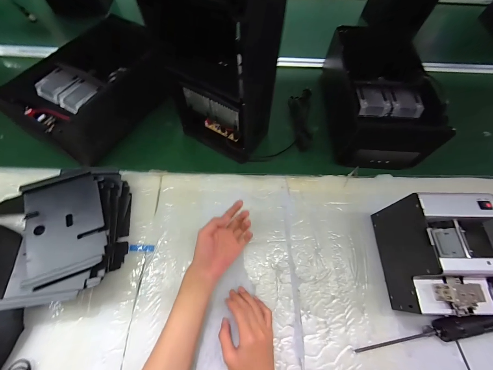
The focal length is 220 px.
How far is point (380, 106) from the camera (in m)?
0.496
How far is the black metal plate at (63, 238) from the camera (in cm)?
39.3
